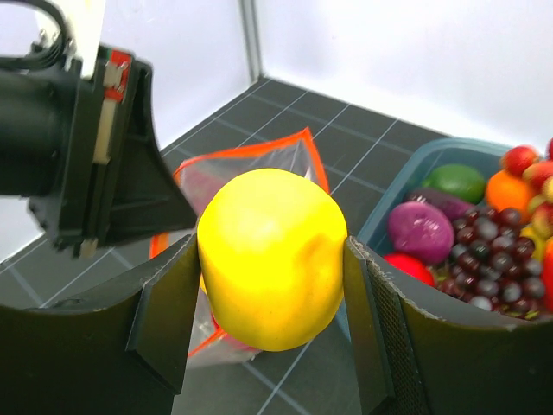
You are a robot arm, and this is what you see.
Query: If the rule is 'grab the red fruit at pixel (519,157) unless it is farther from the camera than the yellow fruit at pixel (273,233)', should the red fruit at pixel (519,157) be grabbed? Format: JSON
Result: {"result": "no"}
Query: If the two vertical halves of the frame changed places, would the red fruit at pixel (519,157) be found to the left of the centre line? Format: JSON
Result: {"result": "yes"}
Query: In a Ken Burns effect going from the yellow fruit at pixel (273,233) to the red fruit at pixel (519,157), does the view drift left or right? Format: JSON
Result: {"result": "right"}
